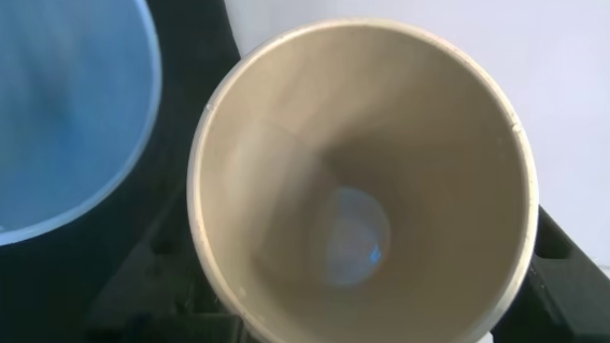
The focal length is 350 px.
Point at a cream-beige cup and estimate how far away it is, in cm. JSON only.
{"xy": [362, 181], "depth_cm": 14.1}
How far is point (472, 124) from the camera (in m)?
0.09
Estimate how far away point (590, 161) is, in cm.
28.6
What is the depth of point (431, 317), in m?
0.08
